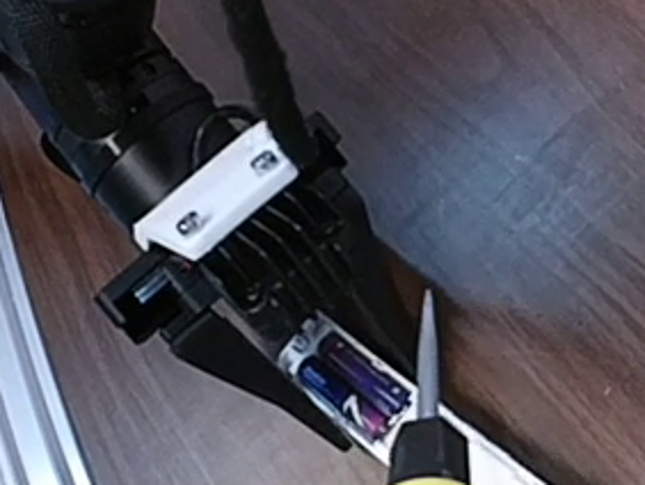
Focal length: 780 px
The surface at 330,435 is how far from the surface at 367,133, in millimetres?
approx. 146 millimetres
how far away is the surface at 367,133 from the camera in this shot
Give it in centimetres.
approx. 36.0 centimetres
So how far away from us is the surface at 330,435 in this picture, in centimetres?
approx. 28.1 centimetres
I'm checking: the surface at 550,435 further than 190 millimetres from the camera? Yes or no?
yes
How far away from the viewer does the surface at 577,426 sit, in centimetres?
approx. 26.3 centimetres
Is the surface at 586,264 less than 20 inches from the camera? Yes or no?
yes
